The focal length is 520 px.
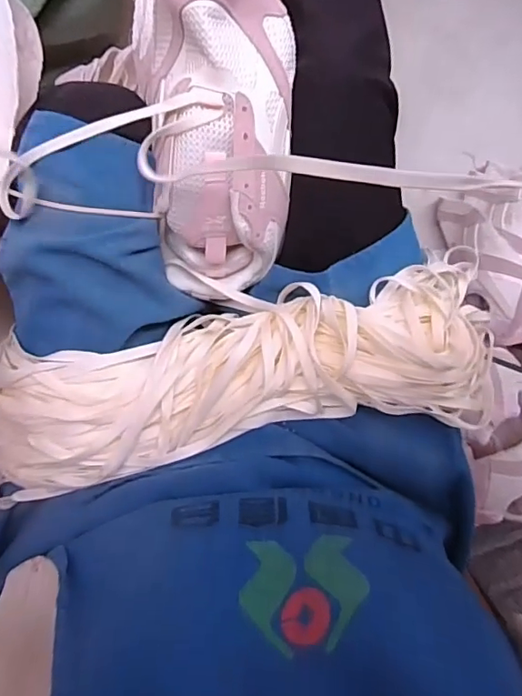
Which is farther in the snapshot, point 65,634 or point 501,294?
point 501,294

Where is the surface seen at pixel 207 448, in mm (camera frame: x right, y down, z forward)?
(-39, 72, 382)

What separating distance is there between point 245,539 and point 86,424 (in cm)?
14.2

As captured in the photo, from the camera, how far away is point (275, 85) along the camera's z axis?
357 millimetres

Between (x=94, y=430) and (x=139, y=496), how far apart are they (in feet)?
0.182

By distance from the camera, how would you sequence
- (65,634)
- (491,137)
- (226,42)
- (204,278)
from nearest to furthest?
(65,634)
(226,42)
(204,278)
(491,137)

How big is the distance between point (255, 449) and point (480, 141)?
0.638 metres

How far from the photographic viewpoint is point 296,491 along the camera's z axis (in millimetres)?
337

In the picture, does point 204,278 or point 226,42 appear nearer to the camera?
point 226,42

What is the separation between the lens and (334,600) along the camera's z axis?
0.264 meters

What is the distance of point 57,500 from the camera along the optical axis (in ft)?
1.260

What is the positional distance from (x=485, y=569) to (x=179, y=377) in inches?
20.99

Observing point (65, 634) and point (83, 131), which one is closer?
point (65, 634)

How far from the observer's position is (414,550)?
0.316 meters

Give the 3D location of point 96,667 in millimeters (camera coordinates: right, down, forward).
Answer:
(-74, 143, 243)

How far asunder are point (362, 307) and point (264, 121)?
152 mm

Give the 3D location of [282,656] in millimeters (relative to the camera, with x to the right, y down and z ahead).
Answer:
(9, 143, 254)

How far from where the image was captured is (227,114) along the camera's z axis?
0.347 m

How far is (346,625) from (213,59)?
336 mm

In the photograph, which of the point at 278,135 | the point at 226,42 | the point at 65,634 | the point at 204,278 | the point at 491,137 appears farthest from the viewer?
the point at 491,137

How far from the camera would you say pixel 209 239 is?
38.7 cm

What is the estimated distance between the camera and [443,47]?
731mm

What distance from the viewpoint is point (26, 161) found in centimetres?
35.2
